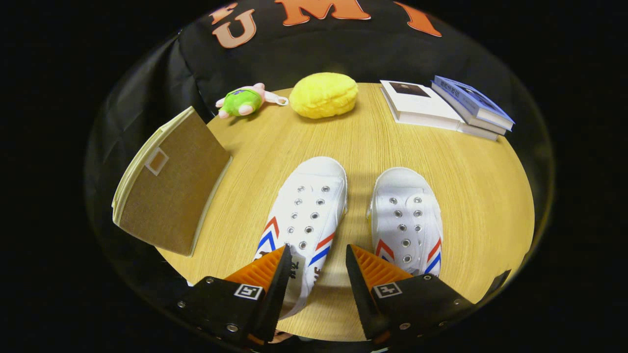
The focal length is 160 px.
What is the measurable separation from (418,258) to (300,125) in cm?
35.2

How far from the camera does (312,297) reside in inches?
5.88

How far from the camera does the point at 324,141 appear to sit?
0.974 feet

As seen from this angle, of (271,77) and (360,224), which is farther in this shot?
(271,77)

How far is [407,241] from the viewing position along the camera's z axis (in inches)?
5.04

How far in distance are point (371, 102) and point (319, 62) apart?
38.9 centimetres

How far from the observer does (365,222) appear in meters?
0.198

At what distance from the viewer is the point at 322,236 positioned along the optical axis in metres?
0.149

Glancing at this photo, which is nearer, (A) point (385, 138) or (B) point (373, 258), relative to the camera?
(B) point (373, 258)

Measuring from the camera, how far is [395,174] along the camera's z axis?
177 mm

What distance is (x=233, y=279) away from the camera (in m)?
0.076

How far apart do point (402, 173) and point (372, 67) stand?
58.8cm

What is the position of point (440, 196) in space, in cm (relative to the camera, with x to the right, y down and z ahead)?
(18.3, 2.3, 19.0)

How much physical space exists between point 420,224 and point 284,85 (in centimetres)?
82.0

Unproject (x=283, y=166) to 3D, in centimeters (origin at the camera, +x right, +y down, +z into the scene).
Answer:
(-6.3, -3.3, 28.3)

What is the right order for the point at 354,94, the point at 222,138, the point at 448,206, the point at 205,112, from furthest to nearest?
the point at 205,112
the point at 222,138
the point at 354,94
the point at 448,206

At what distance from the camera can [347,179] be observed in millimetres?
243

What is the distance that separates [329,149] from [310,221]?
17.1 cm

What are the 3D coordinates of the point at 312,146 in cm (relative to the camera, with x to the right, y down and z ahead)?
(-1.1, -7.8, 29.6)

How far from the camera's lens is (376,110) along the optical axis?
32.6cm

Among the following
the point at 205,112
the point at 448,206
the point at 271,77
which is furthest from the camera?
the point at 205,112

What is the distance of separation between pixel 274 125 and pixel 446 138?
404 mm
